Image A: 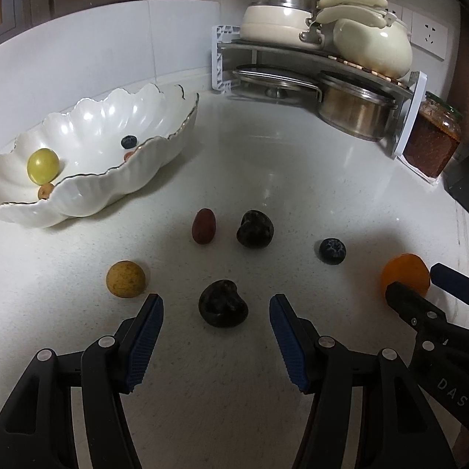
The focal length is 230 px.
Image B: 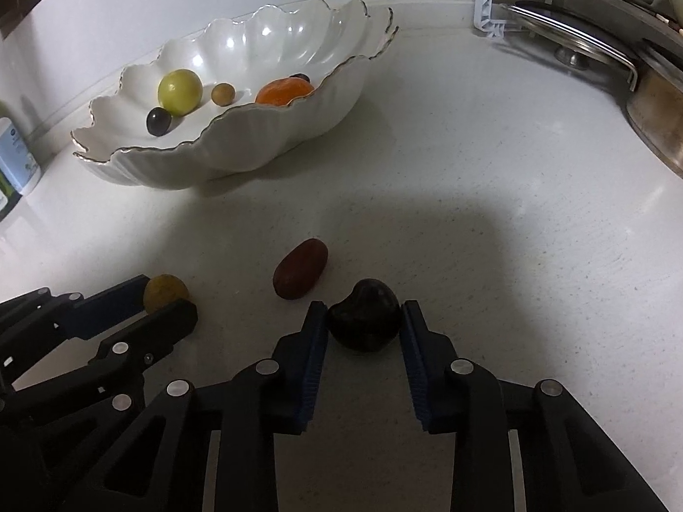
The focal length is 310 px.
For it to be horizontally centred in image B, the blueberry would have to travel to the right.
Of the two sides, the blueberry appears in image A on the right.
